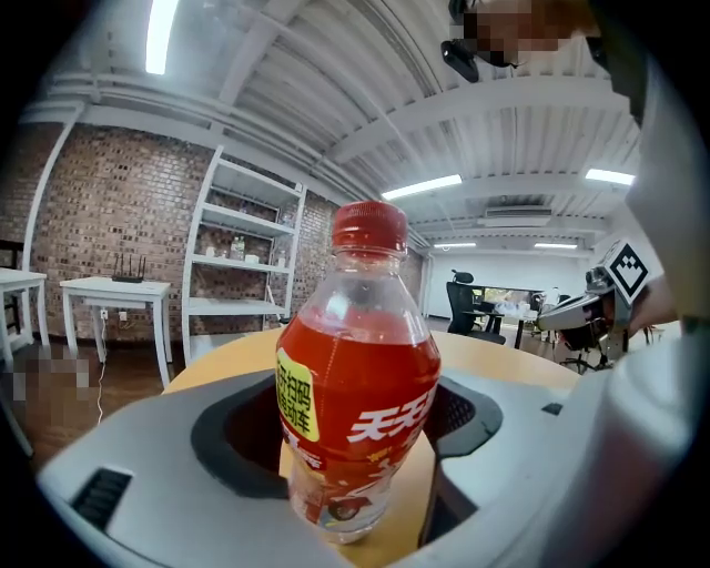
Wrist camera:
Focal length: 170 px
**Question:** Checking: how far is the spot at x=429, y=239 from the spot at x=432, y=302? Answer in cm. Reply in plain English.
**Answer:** My estimate is 223 centimeters.

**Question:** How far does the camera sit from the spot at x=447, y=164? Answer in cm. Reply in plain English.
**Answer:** Approximately 213 centimeters.

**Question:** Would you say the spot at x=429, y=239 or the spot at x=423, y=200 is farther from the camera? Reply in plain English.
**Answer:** The spot at x=429, y=239 is more distant.

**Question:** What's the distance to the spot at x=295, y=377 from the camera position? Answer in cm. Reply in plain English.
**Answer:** It's roughly 6 centimeters from the lens.

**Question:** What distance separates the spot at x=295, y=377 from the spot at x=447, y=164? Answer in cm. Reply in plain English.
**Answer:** roughly 319 centimeters

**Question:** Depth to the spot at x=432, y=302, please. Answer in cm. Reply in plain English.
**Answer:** Somewhere near 570 centimeters.

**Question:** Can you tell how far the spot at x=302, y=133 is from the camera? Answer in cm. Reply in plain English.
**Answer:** Somewhere near 187 centimeters.

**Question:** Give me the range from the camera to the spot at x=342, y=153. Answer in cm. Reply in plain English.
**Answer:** Roughly 196 centimeters.

